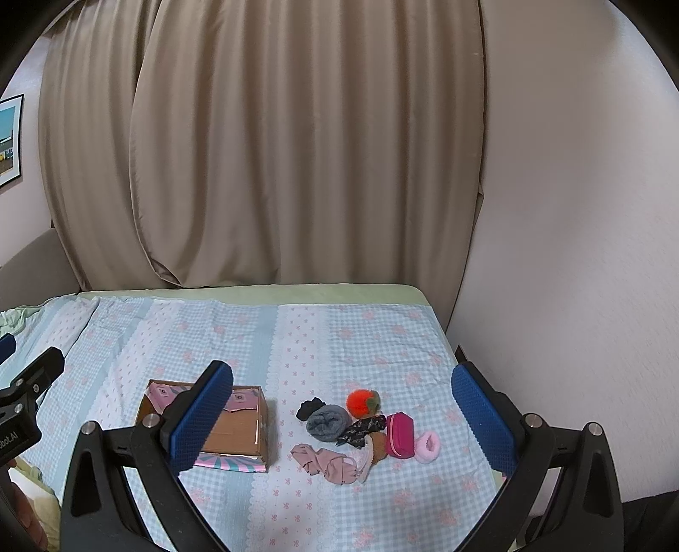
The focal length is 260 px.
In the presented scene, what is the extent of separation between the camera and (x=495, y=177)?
0.69 meters

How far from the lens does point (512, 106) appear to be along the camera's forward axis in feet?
1.66

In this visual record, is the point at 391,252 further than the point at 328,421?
Yes

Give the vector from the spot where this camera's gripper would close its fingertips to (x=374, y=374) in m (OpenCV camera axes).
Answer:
(0.090, 0.203, 0.552)

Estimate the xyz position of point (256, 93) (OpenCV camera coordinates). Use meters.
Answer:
(-0.283, -0.643, 0.652)

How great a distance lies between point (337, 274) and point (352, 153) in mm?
487

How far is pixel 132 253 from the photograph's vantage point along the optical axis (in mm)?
893

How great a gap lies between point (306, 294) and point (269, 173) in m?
0.47

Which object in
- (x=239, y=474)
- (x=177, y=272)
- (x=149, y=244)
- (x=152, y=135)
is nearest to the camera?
(x=239, y=474)

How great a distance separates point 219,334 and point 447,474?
2.529 feet

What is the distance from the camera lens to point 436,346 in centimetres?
76.1

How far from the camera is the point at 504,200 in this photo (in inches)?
26.40

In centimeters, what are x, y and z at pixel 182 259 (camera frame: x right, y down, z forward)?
(-65.1, -11.4, 91.7)

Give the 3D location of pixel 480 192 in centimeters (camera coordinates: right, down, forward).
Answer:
(50.4, -34.1, 80.3)

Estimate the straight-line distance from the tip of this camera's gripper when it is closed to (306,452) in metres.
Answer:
0.48

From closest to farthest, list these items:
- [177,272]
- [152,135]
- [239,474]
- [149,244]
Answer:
[239,474] < [152,135] < [149,244] < [177,272]

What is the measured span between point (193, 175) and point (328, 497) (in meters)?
1.01

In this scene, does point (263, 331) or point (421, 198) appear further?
point (421, 198)

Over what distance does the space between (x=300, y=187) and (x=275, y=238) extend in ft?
0.79

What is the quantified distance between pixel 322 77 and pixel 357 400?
3.103 feet

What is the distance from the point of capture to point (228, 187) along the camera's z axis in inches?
31.89

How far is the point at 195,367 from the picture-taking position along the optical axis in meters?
0.66

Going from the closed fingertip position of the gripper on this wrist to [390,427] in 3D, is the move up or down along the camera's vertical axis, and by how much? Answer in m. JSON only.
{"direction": "down", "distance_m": 0.270}

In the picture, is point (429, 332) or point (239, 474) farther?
point (429, 332)

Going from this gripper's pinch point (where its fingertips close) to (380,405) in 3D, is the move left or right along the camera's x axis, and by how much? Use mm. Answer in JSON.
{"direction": "right", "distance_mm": 98}

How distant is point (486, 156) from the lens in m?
0.73

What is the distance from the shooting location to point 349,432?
0.51m
